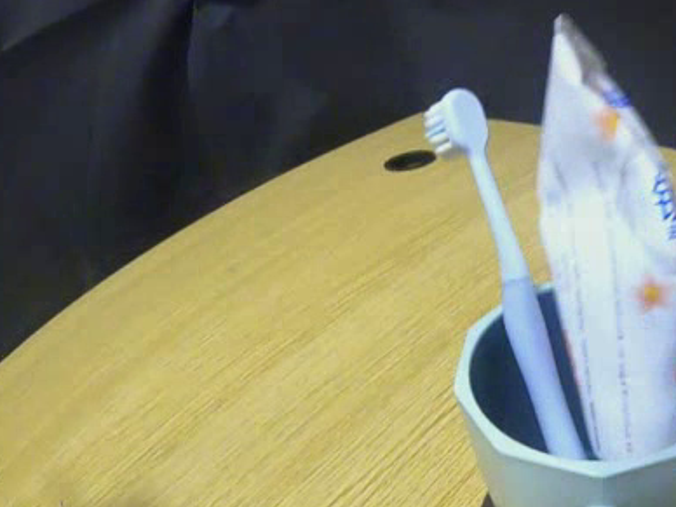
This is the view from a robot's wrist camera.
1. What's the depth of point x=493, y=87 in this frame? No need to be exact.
about 57 centimeters
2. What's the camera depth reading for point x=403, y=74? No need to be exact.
about 63 centimeters
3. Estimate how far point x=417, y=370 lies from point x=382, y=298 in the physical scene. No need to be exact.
about 10 centimeters
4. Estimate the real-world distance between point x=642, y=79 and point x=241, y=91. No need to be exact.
about 48 centimeters
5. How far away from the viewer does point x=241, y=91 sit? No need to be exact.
about 70 centimeters
